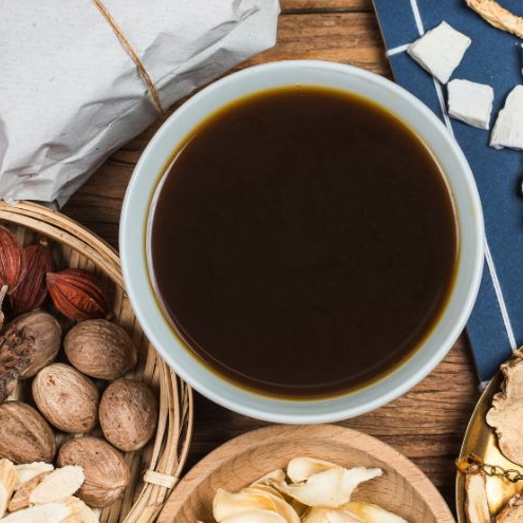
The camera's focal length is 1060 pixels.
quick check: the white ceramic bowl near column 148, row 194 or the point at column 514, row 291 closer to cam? the white ceramic bowl near column 148, row 194
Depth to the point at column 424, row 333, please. 36.7 centimetres
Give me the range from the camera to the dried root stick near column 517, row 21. 43.0 centimetres
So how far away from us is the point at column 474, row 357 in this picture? 42.7 centimetres
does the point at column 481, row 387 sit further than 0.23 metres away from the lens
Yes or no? yes
